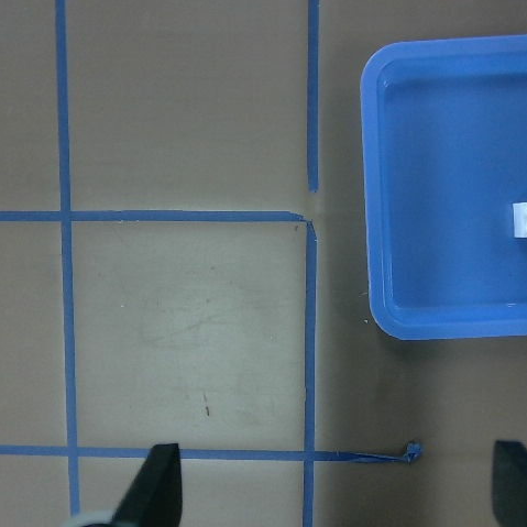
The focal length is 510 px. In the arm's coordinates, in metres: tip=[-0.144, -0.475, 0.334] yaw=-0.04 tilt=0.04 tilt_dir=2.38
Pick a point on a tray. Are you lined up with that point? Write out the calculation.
Tray: pixel (479, 124)
Spot straight below the gripper: (323, 295)
Gap right in the image ≈ 0.148 m
Gap up in the image ≈ 0.162 m
Image right, in the arm's axes = (cos(yaw), sin(yaw)) = (cos(-0.04), sin(-0.04)) = (0.999, -0.040)
Image up, in the arm's axes = (-sin(yaw), cos(yaw)) = (0.040, 0.999)
Move = gap right × image right + gap up × image up = 0.148 × (0.999, -0.040) + 0.162 × (0.040, 0.999) = (0.154, 0.156) m
Target = tip + move = (-0.144, -0.475) + (0.154, 0.156) = (0.010, -0.319) m
Distance to move = √(0.154² + 0.156²) = 0.219 m
Lined up (within 0.02 m)? 0.219 ≥ 0.02, so no
